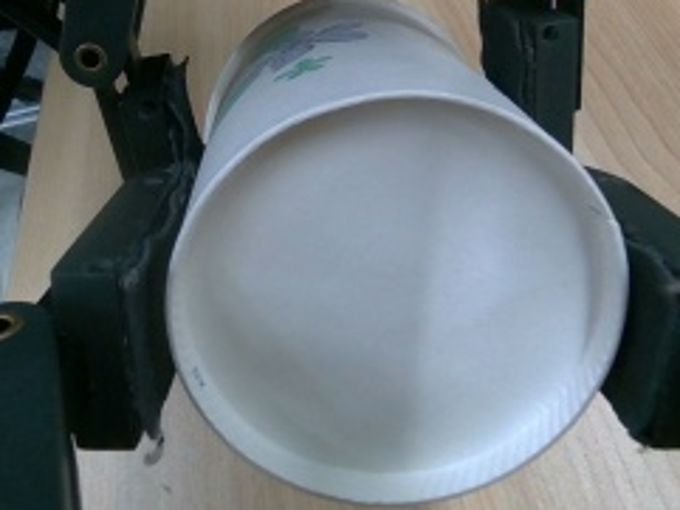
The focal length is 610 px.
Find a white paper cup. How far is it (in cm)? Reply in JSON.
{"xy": [399, 269], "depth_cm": 7.1}
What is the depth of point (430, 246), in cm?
7.1
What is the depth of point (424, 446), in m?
0.076
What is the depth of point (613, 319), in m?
0.073
